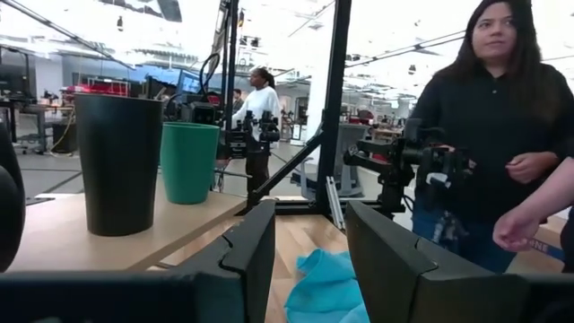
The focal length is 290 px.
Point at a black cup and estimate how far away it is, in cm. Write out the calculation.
Pixel: (118, 120)
Edges: (118, 96), (118, 235)
Size in the image = 235 - 96 = 139 px
Real size ~ 12.8 cm
Distance = focal length * real size / size in the image = 290 * 12.8 / 139 = 26.7 cm
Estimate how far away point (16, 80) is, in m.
4.573
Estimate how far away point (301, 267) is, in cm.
47.1
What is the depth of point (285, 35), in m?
4.837
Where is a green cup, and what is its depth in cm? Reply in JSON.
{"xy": [190, 139], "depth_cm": 35.0}
